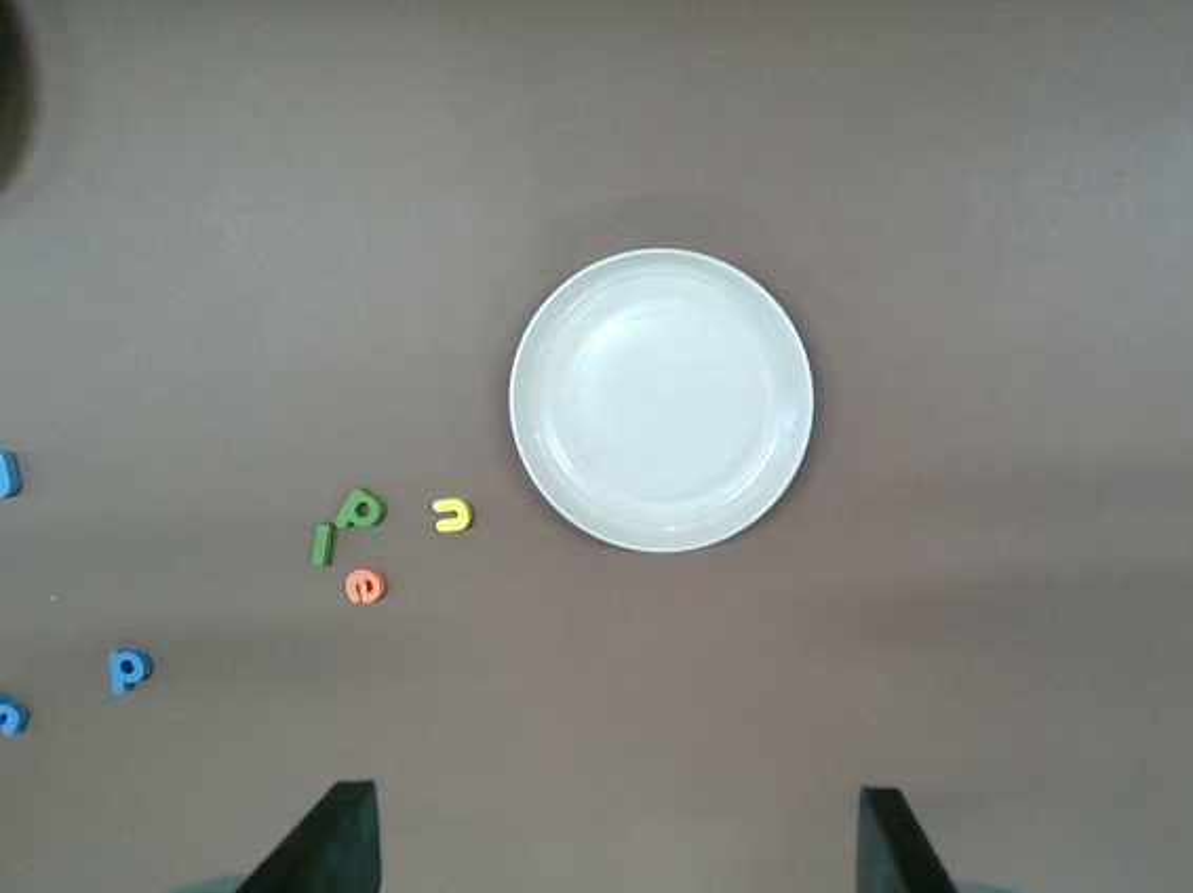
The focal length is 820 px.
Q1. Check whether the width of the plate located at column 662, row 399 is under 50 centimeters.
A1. yes

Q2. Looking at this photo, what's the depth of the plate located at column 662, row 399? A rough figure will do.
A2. About 22 inches from the camera.

